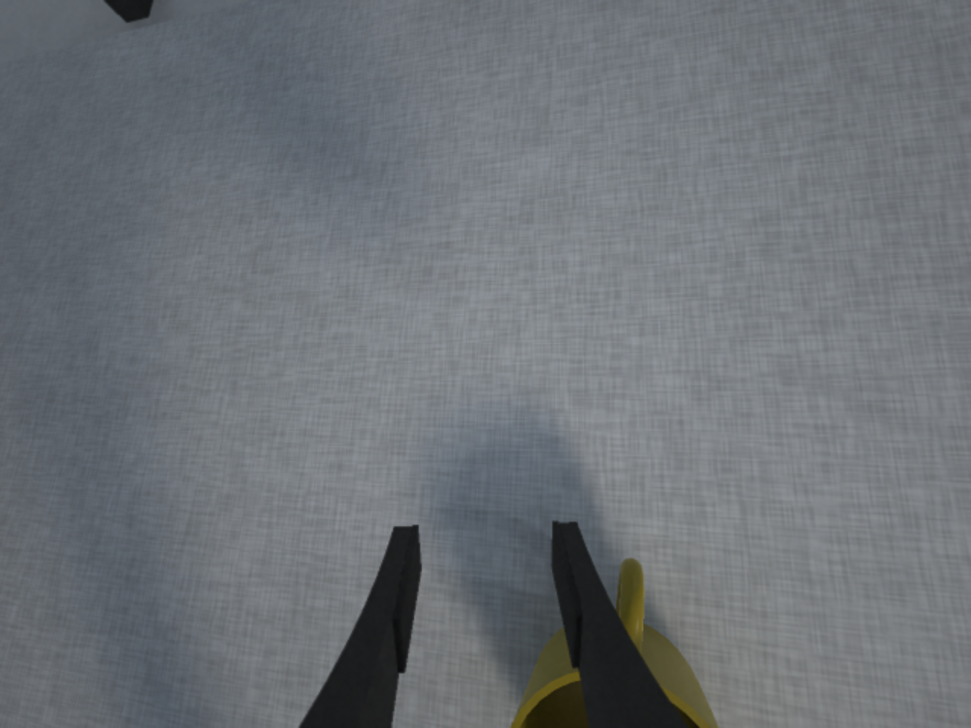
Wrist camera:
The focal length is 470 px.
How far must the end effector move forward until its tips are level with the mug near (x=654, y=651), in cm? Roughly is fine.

Approximately 5 cm

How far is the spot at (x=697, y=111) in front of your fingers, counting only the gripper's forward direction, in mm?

Approximately 246 mm

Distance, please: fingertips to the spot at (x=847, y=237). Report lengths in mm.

Approximately 289 mm

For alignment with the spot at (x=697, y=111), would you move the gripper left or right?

Right

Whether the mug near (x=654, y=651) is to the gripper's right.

Yes

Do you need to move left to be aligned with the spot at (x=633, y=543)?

No

